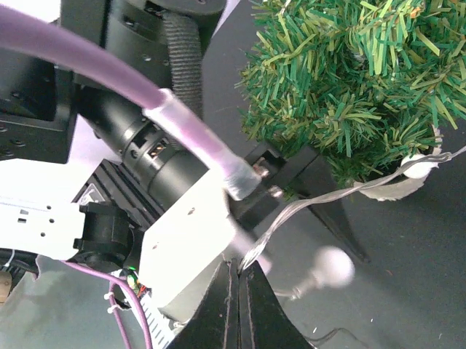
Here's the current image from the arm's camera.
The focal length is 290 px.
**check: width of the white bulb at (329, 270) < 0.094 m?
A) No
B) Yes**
B

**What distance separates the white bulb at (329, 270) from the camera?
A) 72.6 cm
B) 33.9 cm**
B

